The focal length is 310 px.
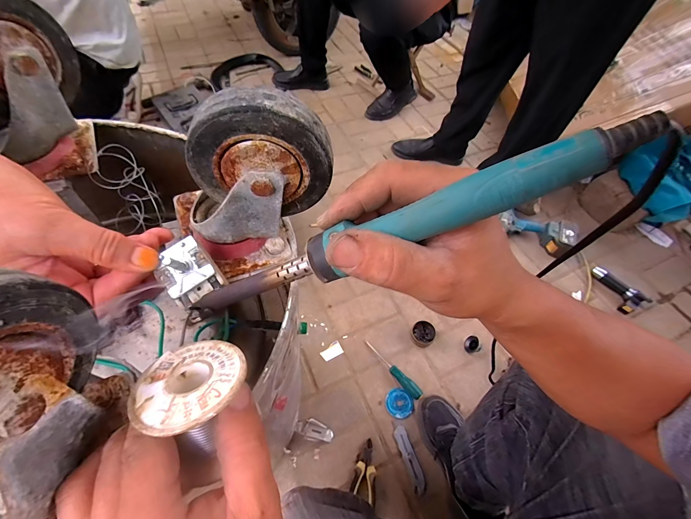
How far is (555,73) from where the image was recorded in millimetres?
697

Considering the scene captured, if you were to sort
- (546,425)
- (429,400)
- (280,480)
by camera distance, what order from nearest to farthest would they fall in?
(546,425) → (280,480) → (429,400)

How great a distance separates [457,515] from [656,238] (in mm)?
1116

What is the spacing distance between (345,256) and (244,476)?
113 millimetres

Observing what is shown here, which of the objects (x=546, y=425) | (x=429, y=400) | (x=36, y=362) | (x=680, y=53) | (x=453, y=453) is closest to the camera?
(x=36, y=362)

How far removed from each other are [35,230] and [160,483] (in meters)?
0.153

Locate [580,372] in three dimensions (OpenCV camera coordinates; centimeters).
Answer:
(16.7, 8.0, 22.0)

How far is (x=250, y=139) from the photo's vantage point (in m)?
0.193

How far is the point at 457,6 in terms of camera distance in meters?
1.917

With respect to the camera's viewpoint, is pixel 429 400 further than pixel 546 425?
Yes

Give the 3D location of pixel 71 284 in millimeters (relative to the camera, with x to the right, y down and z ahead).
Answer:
(-181, 16, 204)

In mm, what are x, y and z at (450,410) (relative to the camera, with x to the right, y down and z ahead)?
(241, 346, 710)

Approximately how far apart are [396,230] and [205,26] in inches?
86.74

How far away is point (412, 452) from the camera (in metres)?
0.696

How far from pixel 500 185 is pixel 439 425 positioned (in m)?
0.707

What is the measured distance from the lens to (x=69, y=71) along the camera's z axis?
29.0 centimetres

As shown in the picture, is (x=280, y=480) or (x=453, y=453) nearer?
(x=453, y=453)

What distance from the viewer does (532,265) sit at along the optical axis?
967mm

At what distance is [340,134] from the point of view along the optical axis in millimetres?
1304

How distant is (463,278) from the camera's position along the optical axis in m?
0.149

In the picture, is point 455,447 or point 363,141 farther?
point 363,141

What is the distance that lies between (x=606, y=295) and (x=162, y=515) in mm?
1196

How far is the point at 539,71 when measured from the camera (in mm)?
701
